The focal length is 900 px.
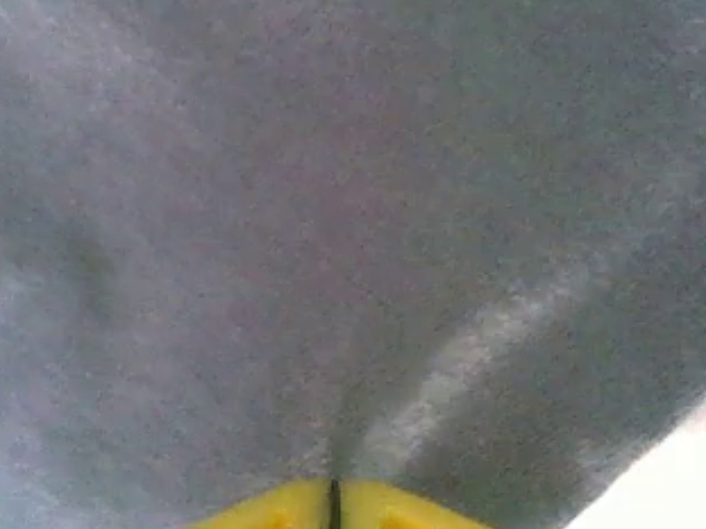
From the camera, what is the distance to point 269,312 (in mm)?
104

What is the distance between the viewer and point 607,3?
0.085 m

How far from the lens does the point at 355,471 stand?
0.110 metres

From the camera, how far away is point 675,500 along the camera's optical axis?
0.103 metres

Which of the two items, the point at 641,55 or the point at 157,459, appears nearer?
the point at 641,55

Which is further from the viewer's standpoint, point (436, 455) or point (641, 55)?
point (436, 455)

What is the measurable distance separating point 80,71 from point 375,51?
0.111 ft

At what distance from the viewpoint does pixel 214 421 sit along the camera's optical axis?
112 mm

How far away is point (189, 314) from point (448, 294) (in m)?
0.031

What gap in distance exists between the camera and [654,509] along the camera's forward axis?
104mm

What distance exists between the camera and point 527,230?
9.5 cm

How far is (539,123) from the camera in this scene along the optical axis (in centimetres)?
9.0

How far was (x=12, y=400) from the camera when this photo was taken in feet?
0.384

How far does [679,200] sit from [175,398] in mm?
63

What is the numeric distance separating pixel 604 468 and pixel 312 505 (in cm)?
3.6

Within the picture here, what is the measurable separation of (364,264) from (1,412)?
55 millimetres

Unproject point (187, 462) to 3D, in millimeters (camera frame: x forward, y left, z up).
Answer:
(115, 21, -25)

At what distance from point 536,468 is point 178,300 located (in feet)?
0.151

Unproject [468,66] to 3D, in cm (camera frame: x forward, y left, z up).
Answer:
(9.0, -1.2, 2.0)

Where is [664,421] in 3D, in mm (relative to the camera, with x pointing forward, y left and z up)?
(99, -34, -17)

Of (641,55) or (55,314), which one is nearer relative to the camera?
(641,55)
